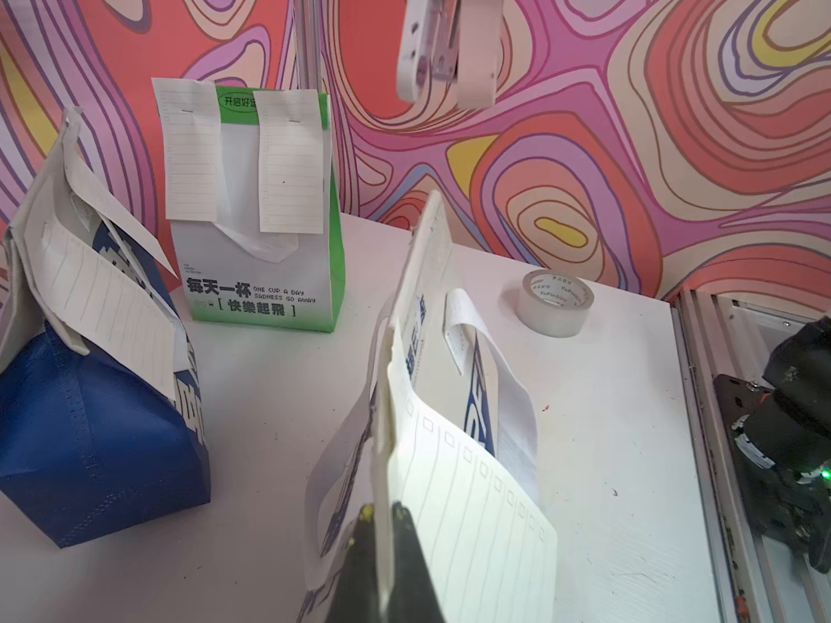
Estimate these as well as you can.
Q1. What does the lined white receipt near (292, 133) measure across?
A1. approx. 7.0 centimetres

